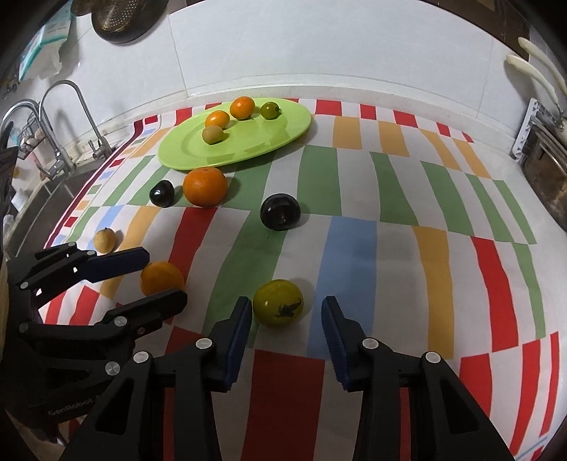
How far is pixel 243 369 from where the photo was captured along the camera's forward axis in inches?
4.47

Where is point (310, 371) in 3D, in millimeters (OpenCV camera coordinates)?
(14, 74, 110)

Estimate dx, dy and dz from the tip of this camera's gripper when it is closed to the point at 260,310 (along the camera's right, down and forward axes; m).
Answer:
(-0.016, 0.001, -0.012)

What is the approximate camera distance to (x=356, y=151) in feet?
0.763

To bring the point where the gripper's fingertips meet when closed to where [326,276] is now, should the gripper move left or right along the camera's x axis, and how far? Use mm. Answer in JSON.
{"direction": "right", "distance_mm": 26}

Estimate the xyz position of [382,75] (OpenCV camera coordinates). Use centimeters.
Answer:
(16.2, -28.6, 26.3)

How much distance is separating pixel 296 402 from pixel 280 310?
5.6 centimetres

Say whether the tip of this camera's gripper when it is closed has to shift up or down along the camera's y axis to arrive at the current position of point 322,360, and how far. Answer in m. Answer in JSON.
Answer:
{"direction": "down", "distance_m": 0.032}

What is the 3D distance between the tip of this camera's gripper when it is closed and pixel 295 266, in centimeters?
3.1

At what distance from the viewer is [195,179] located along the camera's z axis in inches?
6.84

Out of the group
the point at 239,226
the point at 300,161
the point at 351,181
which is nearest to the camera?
the point at 239,226

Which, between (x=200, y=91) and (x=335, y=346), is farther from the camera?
(x=200, y=91)

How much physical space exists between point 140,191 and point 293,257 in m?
0.218

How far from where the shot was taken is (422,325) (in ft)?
0.385

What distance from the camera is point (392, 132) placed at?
0.864 ft

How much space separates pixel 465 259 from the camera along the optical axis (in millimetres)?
141

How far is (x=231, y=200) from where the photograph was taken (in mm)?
196

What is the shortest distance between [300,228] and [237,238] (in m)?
0.050

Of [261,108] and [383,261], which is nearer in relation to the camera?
[383,261]

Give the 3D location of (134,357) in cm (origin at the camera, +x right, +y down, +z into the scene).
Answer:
(-5.8, 4.3, 6.0)

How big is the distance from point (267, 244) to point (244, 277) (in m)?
0.031

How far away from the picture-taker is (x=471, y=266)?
0.136 meters

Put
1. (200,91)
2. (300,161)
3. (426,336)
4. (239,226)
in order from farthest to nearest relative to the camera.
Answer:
(200,91) > (300,161) > (239,226) > (426,336)

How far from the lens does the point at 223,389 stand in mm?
63

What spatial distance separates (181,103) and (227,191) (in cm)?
31.1

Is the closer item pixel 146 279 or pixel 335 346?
pixel 335 346

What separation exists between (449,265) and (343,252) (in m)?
0.091
